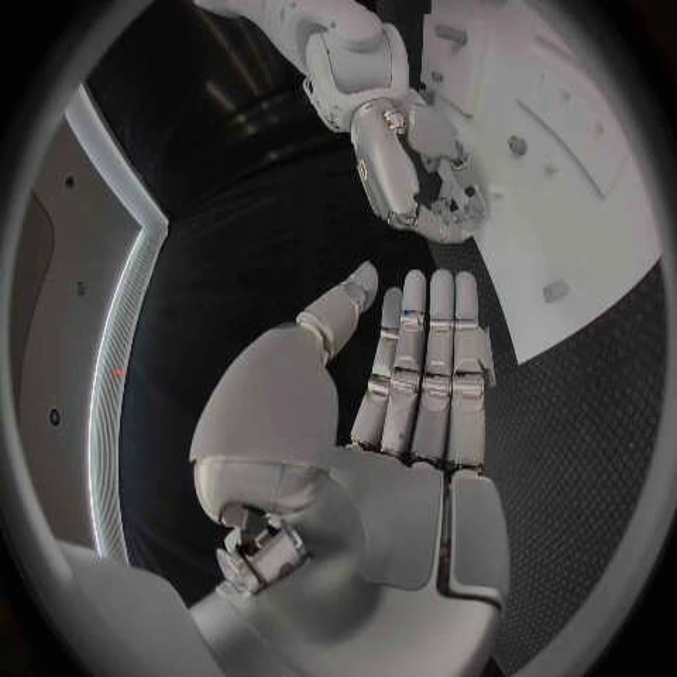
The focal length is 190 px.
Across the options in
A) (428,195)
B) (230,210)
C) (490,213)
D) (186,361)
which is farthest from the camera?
(230,210)

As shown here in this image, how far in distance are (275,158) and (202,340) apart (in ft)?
3.603

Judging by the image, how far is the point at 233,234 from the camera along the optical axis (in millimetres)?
963

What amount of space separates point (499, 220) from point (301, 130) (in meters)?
1.354

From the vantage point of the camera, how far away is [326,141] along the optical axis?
1073 mm

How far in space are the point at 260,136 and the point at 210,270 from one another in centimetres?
78.8

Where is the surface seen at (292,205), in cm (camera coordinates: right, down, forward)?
(-27.3, -60.2, 96.7)

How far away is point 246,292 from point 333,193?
63.1 cm

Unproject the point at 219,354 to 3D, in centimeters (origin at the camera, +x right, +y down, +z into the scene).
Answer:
(-51.8, 5.4, 72.2)

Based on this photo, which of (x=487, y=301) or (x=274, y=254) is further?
(x=274, y=254)

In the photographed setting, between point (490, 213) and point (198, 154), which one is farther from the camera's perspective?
point (198, 154)

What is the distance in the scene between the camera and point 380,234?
0.816 m

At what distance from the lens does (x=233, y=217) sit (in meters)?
1.023

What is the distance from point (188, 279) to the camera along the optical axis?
90.8cm

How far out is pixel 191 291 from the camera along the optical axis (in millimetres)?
873

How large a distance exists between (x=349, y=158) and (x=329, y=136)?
201 millimetres

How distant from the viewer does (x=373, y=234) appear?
2.693 feet

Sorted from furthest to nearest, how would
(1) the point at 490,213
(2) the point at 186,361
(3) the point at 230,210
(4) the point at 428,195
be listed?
(3) the point at 230,210 → (2) the point at 186,361 → (4) the point at 428,195 → (1) the point at 490,213

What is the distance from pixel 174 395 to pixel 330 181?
124.3cm

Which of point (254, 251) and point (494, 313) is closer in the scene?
point (494, 313)

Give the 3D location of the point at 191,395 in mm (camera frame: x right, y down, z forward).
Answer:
(-656, 199, 676)

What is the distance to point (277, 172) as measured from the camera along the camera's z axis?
1126 millimetres

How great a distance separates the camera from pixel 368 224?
843 mm
